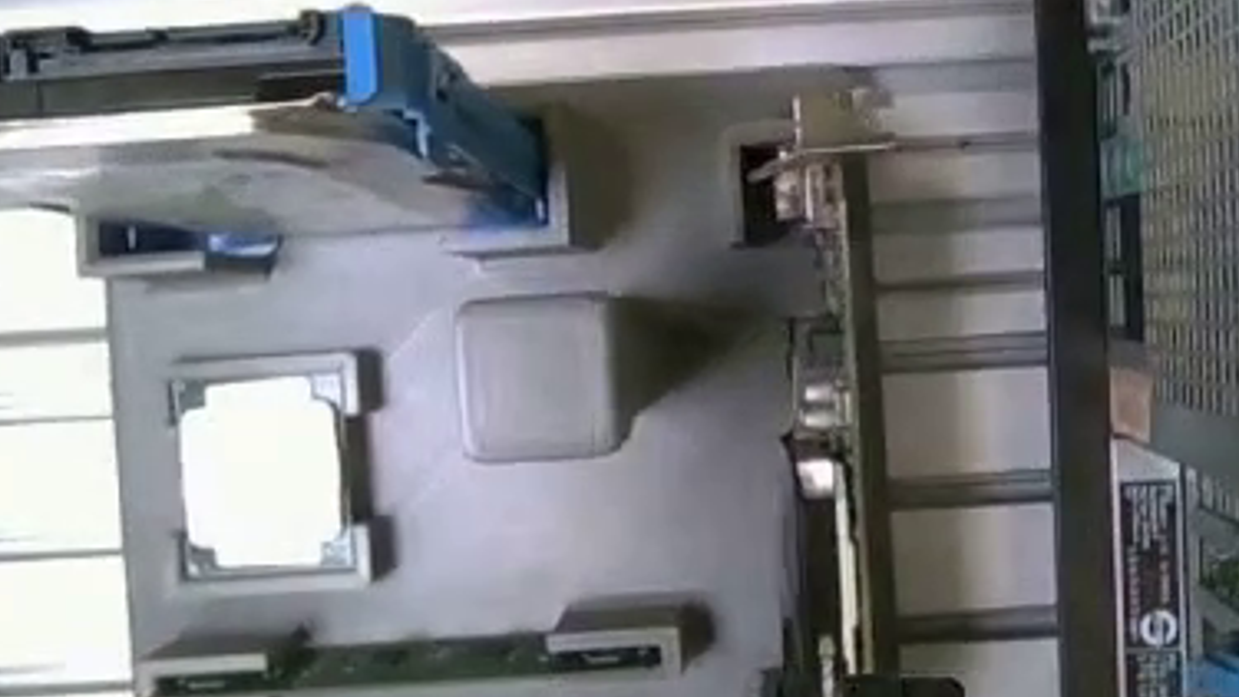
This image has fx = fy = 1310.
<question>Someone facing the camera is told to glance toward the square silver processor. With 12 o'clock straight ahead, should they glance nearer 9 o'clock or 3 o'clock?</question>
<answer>3 o'clock.</answer>
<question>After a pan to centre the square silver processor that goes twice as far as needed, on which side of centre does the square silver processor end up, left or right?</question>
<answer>Right.</answer>
